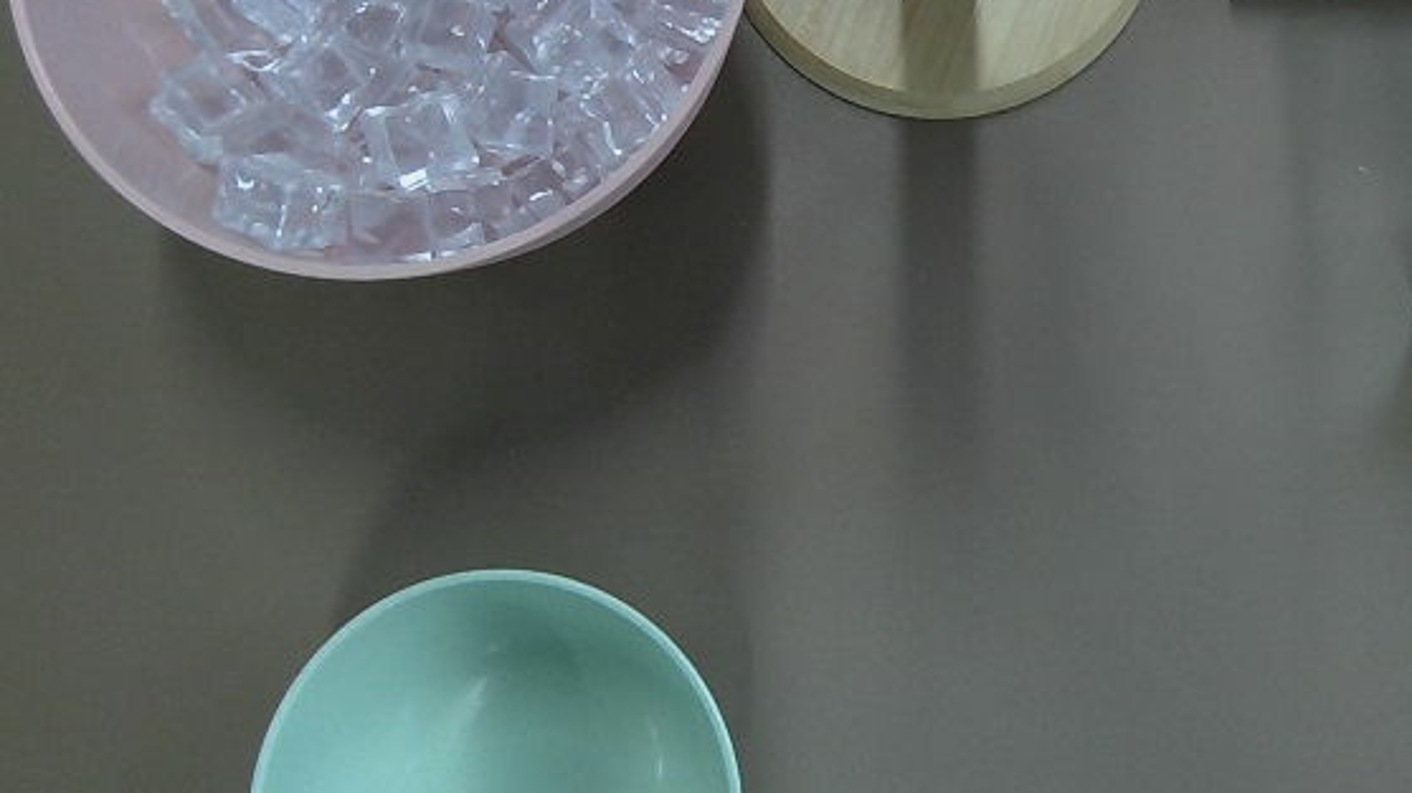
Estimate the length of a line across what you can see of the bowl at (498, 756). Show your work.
Real span ≈ 13.1 cm
Edge pixels: (262, 752), (733, 752)
Apparent span = 733 - 262 = 471 px
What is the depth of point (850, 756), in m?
0.374
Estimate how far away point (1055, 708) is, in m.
0.375
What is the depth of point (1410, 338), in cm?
38.6
